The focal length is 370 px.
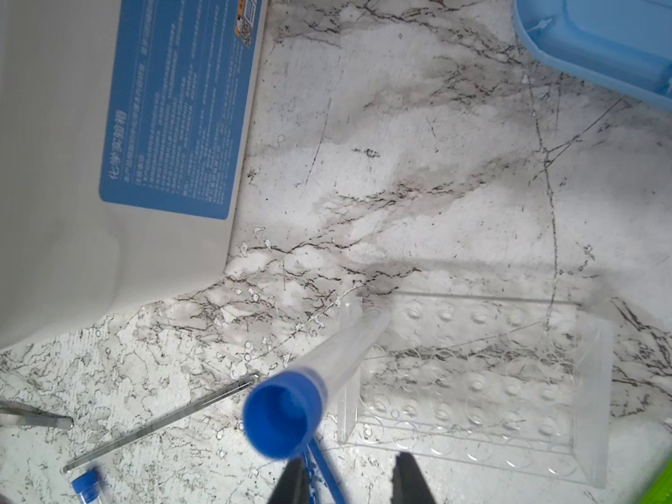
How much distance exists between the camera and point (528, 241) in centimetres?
21.1

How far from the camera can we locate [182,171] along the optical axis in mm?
196

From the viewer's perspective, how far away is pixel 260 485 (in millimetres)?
258

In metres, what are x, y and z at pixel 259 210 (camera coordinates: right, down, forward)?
(-0.053, -0.026, 0.260)

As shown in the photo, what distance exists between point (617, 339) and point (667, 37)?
0.147 metres

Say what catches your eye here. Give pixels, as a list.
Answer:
- clear rack (476, 398)

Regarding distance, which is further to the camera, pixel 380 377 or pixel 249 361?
pixel 249 361

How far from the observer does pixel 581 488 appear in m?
0.201

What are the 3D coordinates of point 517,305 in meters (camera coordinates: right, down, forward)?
(0.105, 0.029, 0.212)

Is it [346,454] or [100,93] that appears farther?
[346,454]

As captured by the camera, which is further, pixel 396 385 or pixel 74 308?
pixel 396 385

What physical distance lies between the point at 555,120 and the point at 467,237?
7.6cm

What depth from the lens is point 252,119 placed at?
262 millimetres

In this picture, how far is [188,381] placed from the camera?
27.5 centimetres

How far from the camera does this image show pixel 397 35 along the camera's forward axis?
0.768 ft

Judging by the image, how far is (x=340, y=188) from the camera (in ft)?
0.798

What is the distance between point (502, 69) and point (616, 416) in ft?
0.630

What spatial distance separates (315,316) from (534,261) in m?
0.137
